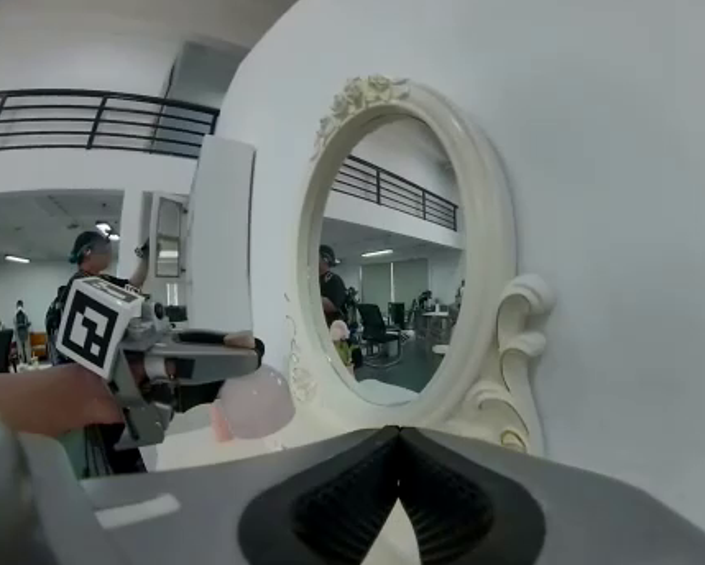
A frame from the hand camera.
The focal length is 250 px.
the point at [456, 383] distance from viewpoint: 210 mm
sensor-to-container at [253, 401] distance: 238 mm
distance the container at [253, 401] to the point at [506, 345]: 251 mm
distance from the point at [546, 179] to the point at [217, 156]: 728 mm
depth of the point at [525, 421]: 161 mm
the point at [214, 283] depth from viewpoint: 612 mm
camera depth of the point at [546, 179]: 159 mm
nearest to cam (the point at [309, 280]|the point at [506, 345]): The point at [506, 345]
